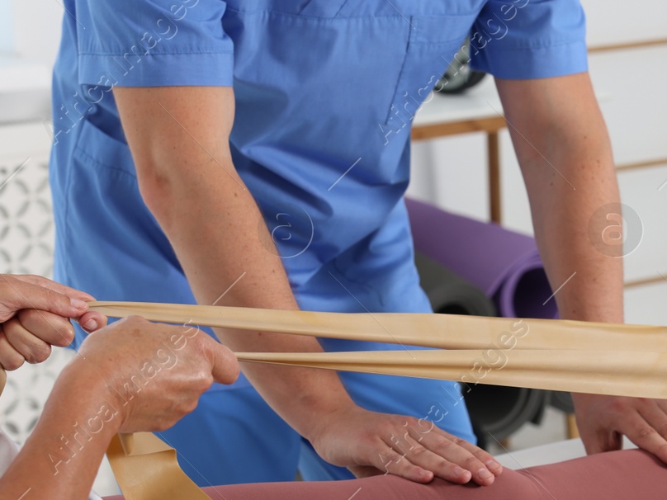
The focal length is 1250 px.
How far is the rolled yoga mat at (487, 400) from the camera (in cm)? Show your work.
Endpoints: (417, 252), (488, 450)
Real span ≈ 42.5 cm
Span in pixels = sqrt((488 - 417)^2 + (450 - 252)^2) = 210 px
Distance from the camera = focal length * real span / span in pixels = 1250 * 42.5 / 210 = 253.0 cm
